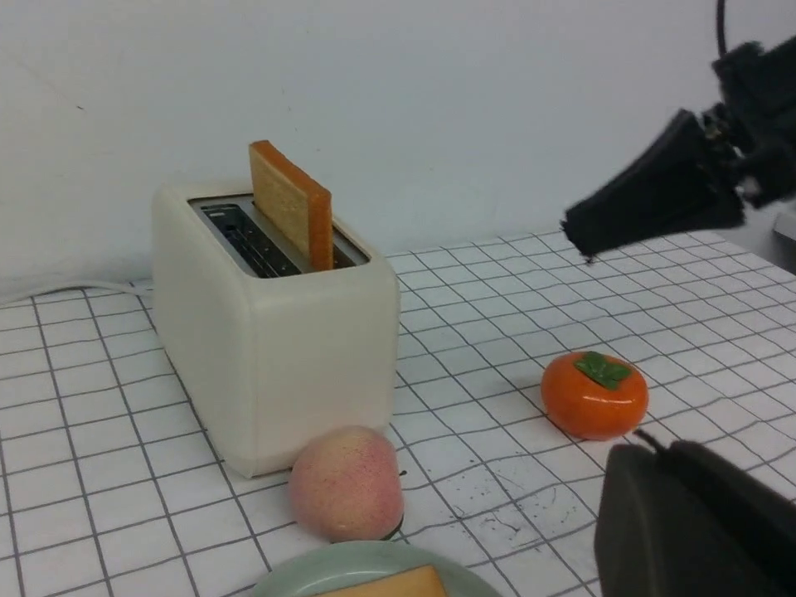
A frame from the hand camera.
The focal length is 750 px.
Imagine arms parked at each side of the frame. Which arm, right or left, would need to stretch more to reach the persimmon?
Left
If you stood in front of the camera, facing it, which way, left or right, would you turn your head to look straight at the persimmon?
Left
